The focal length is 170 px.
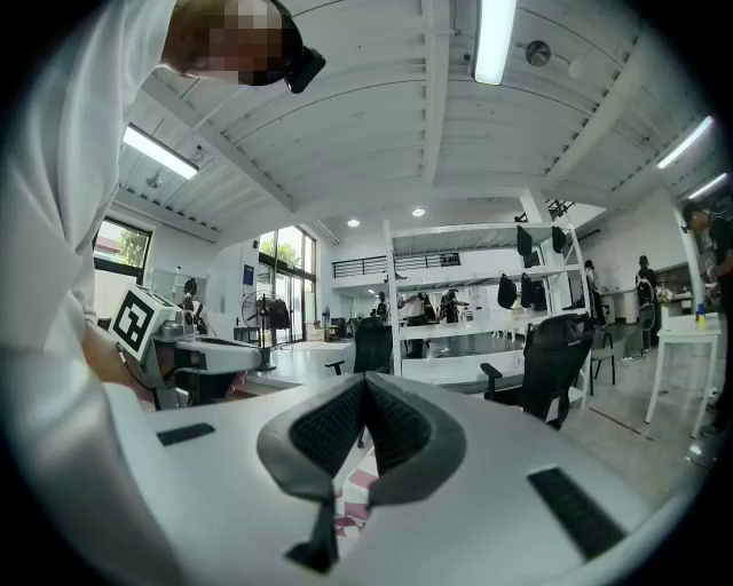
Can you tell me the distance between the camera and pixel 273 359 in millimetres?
3232

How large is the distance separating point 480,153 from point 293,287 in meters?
5.796

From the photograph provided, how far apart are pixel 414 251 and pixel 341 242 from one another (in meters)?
5.679

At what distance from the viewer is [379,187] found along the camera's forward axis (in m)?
2.023

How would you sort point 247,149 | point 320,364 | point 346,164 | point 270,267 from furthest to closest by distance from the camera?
point 270,267, point 320,364, point 346,164, point 247,149

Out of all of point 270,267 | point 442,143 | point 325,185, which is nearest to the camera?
point 442,143

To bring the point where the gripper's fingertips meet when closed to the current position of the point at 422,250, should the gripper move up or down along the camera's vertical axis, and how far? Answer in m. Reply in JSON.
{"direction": "up", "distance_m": 0.487}

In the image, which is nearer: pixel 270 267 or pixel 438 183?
pixel 438 183

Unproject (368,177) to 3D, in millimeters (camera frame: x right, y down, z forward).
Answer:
(26, -1398, 1930)

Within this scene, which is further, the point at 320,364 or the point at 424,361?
the point at 320,364

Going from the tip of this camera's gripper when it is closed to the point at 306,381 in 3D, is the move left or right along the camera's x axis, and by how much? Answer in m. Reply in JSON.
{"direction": "left", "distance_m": 0.815}

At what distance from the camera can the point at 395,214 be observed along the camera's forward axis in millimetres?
5876

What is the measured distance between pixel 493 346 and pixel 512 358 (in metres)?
2.272

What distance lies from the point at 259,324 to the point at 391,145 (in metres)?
3.667

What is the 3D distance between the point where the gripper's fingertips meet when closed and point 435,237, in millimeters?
1561

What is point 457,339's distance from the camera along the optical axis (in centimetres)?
420.8

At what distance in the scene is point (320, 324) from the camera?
20.092 ft

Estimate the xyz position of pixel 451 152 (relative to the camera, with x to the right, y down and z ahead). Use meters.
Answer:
(0.946, -1.518, 1.490)

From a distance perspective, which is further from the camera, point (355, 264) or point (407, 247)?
point (355, 264)

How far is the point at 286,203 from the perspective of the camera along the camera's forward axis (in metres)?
2.098

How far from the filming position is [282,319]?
413.8 centimetres

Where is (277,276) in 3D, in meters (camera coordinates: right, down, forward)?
(-2.667, -0.409, 4.863)

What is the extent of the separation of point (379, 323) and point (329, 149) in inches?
75.04

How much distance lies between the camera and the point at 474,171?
172.2 cm

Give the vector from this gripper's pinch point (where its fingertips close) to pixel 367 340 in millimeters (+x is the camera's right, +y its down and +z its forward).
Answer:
(17, 503, 1741)

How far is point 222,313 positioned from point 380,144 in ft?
11.759

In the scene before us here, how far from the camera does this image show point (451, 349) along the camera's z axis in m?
3.328
